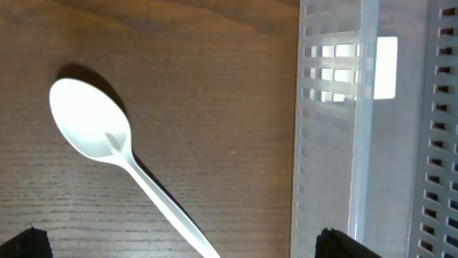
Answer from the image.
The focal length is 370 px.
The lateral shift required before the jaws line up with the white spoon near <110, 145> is 4.4 centimeters to the left.
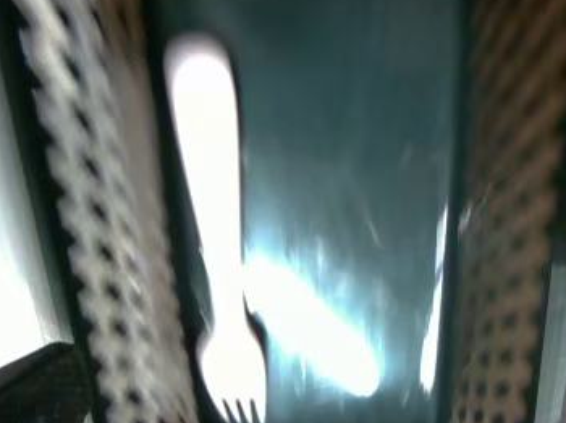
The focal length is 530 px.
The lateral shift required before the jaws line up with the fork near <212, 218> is 4.5 centimeters to the left.
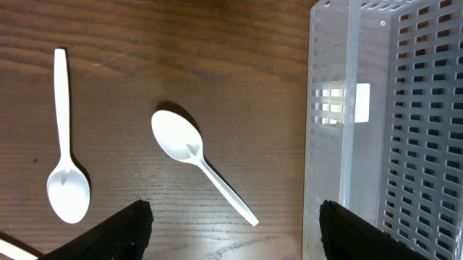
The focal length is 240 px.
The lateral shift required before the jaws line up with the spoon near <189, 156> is 4.4 centimeters to the left.
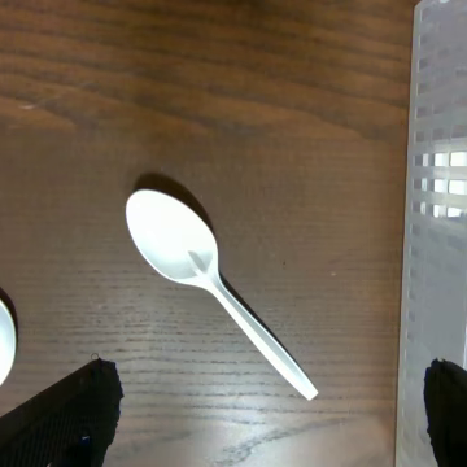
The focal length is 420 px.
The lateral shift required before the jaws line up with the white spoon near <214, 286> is 3.1 centimeters to the left.
